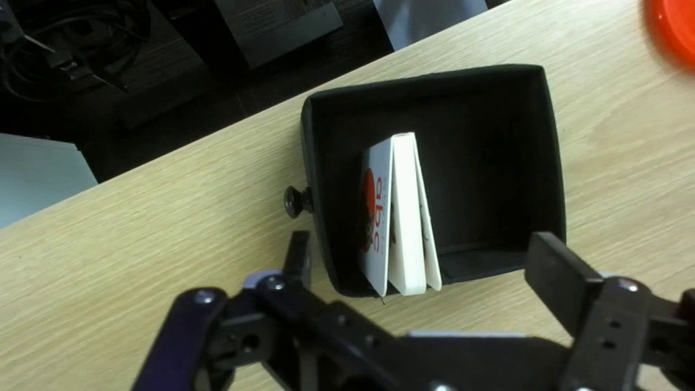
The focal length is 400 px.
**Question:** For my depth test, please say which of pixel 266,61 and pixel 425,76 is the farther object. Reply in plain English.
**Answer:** As for pixel 266,61 and pixel 425,76, the farther away is pixel 266,61.

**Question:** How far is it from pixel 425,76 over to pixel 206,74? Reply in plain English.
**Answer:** Pixel 206,74 lies at a distance from pixel 425,76 of about 0.939 m.

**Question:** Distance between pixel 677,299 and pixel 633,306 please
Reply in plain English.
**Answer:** Measured point to point, pixel 677,299 and pixel 633,306 are 0.335 m apart.

